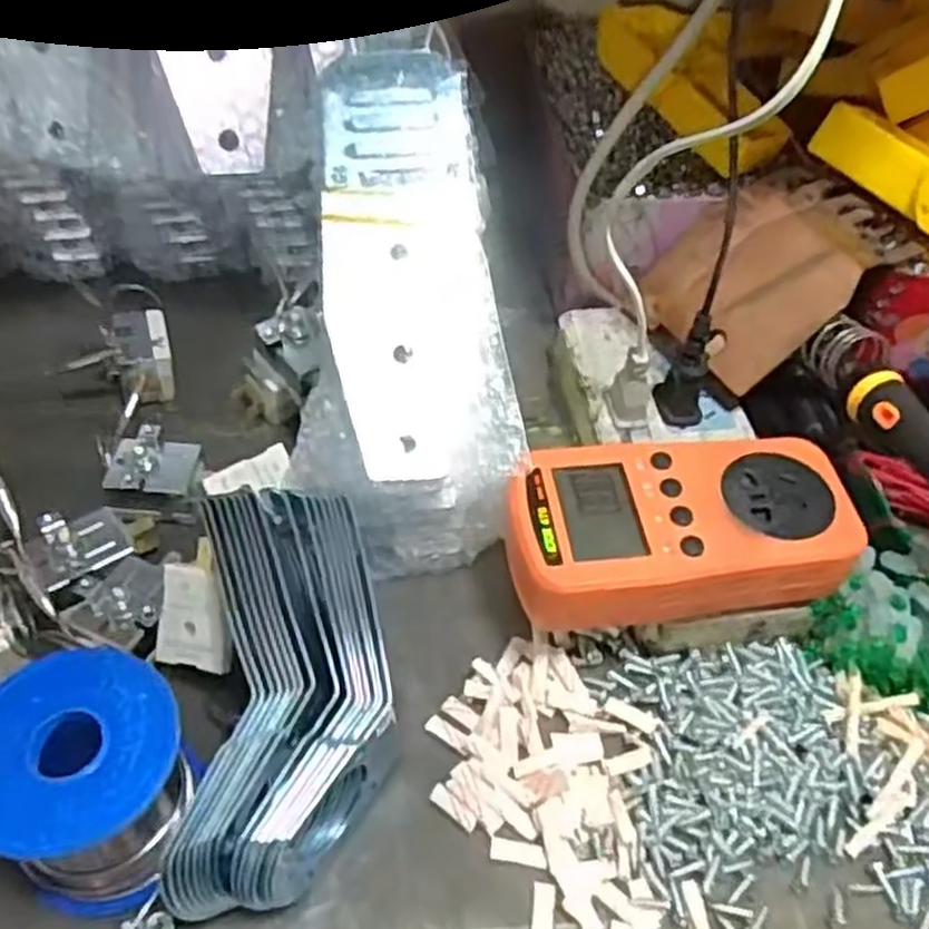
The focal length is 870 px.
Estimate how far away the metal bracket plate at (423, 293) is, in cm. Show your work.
Edge pixels: (369, 51), (443, 478)
Actual span ≈ 16.8 cm
Apparent span = sqrt((443 - 369)^2 + (478 - 51)^2) = 433 px
Depth = focal length * actual span / apparent span = 870 * 16.8 / 433 = 33.8 cm
